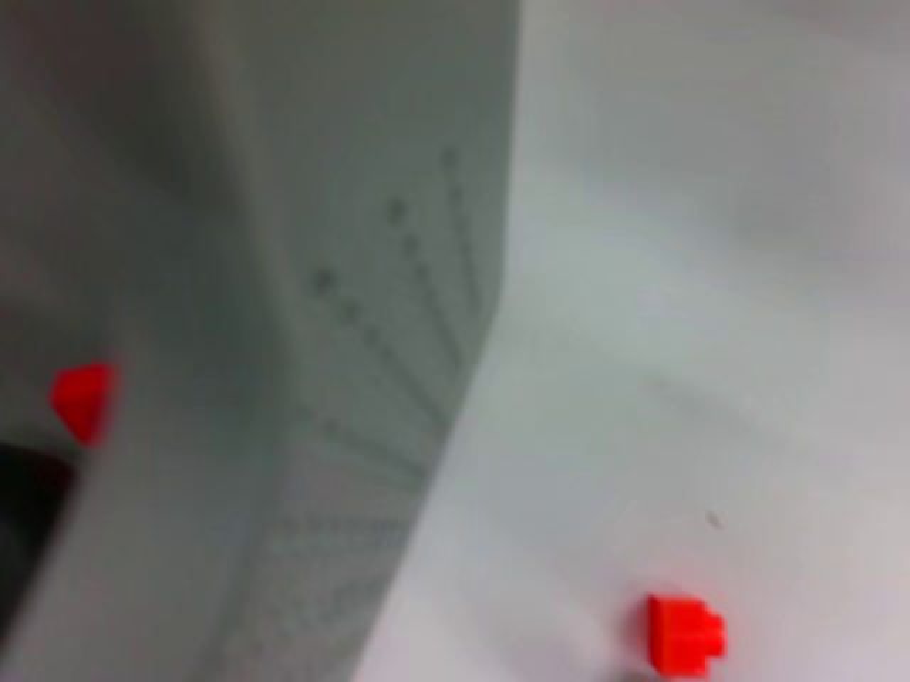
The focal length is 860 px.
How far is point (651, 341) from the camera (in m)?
0.199
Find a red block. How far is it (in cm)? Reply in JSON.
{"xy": [683, 634], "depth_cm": 17.6}
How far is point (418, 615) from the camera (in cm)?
19.3
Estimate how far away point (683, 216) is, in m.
0.204
